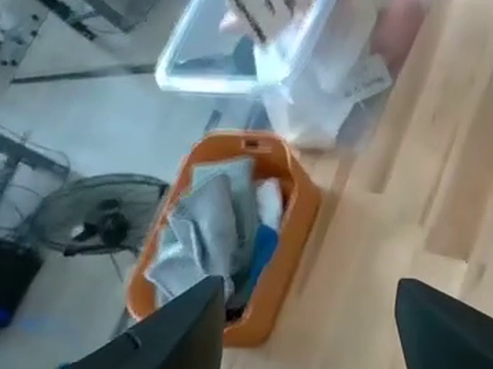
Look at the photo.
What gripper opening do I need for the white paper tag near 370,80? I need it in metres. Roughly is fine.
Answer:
roughly 0.03 metres
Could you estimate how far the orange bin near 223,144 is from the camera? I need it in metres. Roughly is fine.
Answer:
roughly 0.46 metres
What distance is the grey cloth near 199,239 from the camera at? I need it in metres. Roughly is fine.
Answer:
roughly 0.39 metres
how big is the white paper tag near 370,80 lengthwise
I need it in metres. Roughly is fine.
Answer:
roughly 0.05 metres
